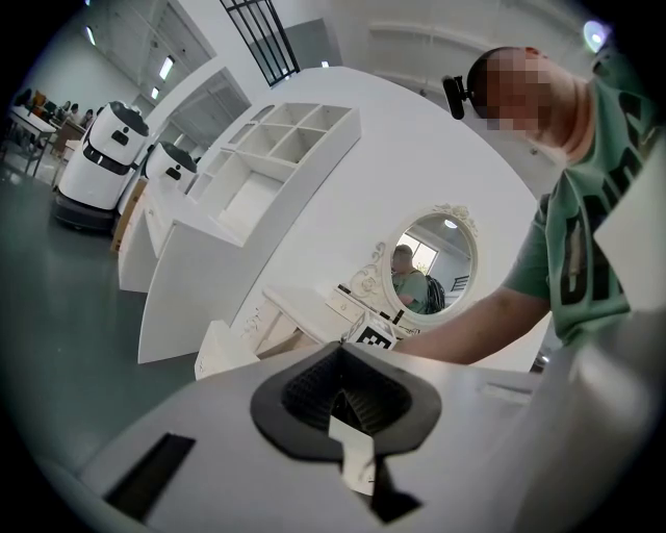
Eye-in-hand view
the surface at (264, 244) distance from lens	869 mm
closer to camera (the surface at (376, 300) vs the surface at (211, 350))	The surface at (211, 350)
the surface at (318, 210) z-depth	962 mm
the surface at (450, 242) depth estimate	778 mm
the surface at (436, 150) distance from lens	892 mm
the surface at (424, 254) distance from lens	792 mm
